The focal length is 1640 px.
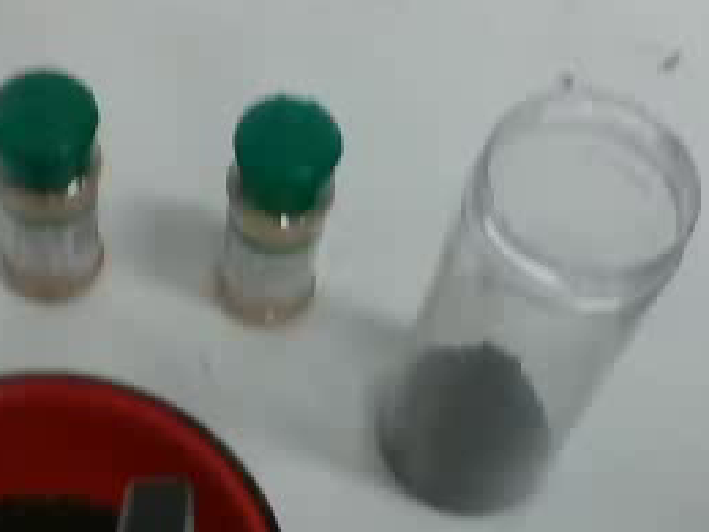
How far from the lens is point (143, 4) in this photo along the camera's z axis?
68.8 centimetres

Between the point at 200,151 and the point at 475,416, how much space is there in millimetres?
190

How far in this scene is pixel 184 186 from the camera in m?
0.65

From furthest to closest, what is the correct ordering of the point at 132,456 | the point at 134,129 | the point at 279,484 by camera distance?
the point at 134,129
the point at 279,484
the point at 132,456

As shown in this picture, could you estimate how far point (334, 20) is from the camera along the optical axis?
2.287ft

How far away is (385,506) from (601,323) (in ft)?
0.51

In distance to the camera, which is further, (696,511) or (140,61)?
(140,61)

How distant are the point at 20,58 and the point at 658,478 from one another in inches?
11.84

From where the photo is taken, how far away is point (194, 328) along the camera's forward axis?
61.8 centimetres

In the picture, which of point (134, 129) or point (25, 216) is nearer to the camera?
point (25, 216)

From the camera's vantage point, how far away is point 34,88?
0.54 m

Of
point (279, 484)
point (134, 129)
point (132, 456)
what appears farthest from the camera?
point (134, 129)

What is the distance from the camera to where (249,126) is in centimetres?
54.2

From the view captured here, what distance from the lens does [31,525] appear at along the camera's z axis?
545mm

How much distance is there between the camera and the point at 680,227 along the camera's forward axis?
1.495 ft

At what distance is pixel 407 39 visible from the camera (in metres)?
0.70

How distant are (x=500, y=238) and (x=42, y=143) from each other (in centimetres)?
16.6

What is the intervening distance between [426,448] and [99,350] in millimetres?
132

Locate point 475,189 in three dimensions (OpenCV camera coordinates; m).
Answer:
(0.033, -0.021, 0.452)

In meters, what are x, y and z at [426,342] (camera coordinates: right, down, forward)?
(0.023, 0.024, 0.522)

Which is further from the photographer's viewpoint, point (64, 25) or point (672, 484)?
point (64, 25)

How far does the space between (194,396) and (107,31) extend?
169mm

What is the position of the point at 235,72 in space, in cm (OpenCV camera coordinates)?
(-4.9, -7.9, 67.8)
